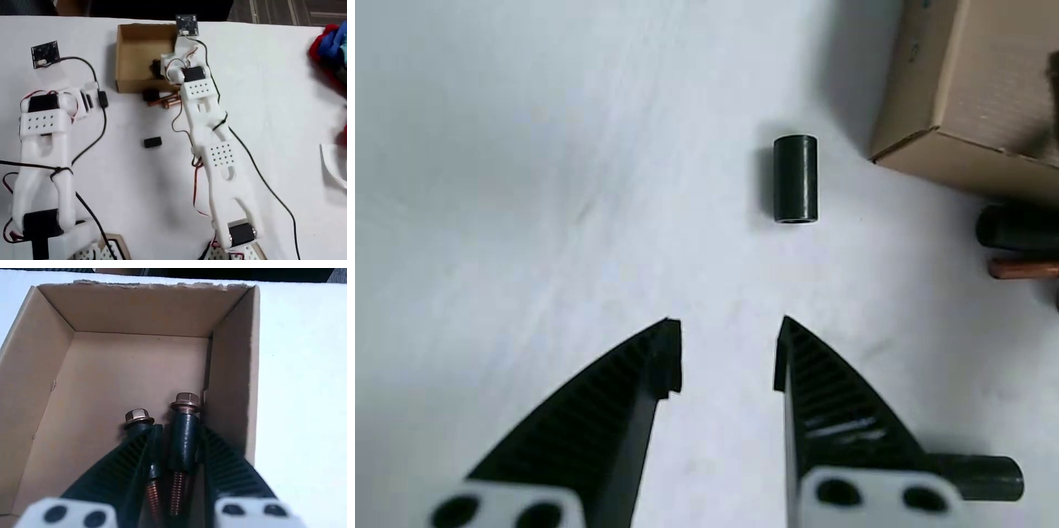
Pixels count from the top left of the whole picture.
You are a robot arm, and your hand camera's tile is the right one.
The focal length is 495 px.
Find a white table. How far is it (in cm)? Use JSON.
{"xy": [520, 165], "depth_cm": 21.7}
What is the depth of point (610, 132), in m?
0.22
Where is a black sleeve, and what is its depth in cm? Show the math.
Position in the image: (797, 181)
Edges: (795, 135), (795, 222)
Span in pixels = 222 - 135 = 87 px
Actual span ≈ 3.7 cm
Distance = focal length * actual span / span in pixels = 495 * 3.7 / 87 = 21.1 cm
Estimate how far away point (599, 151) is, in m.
0.22
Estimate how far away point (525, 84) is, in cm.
22.1
